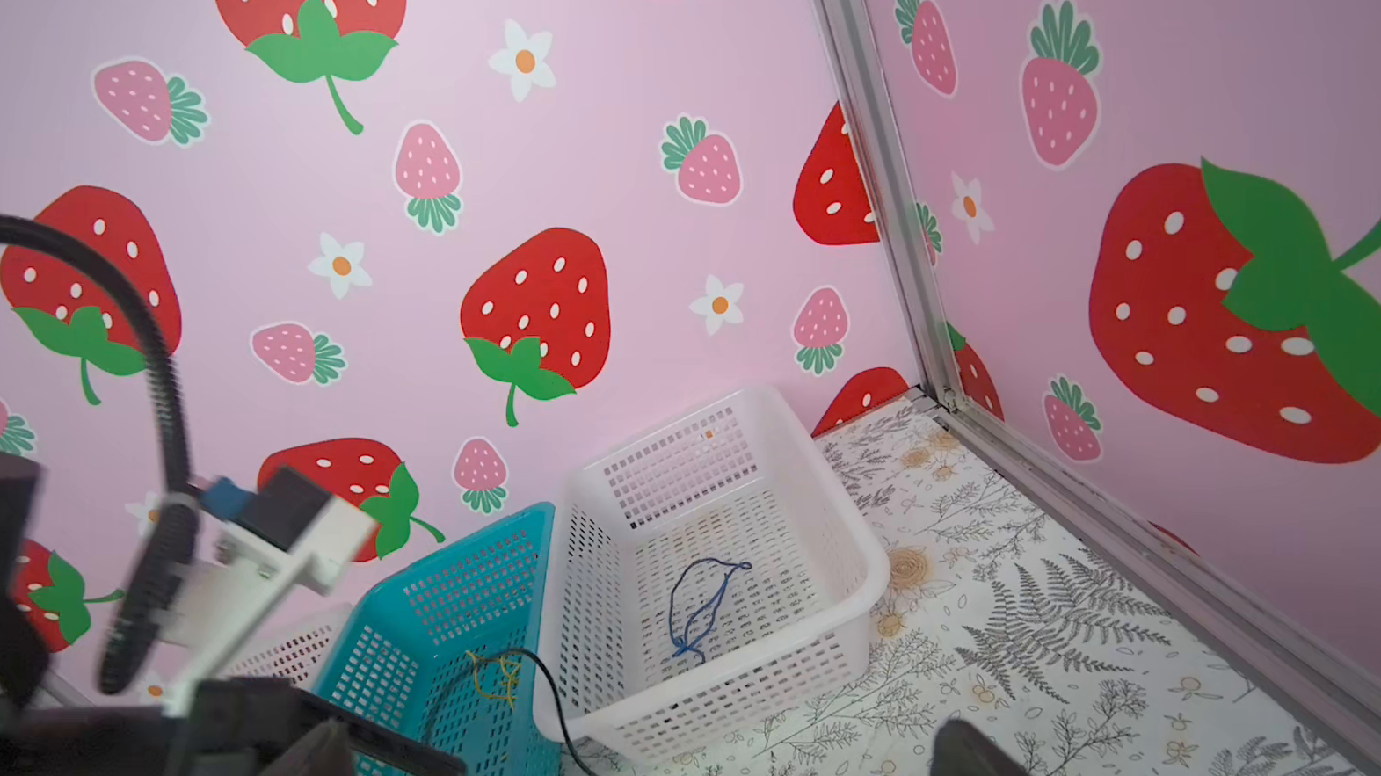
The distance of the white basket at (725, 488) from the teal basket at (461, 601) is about three hundred thirty-one millimetres.
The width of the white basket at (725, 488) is two hundred sixty-one millimetres.
